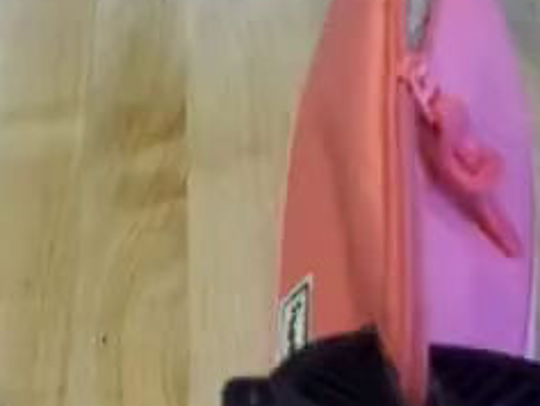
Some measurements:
Operator: Camera-to-pixel 272,35 range? (Unit: cm)
Robot: Pixel 272,35 sits about 39.8 cm away.
Operator: In this photo, does pixel 115,242 lie less than 49 cm from the point the shot was taken from? Yes or no?
Robot: Yes.
Operator: the depth at pixel 135,372? (Unit: cm)
Robot: 29.6 cm.
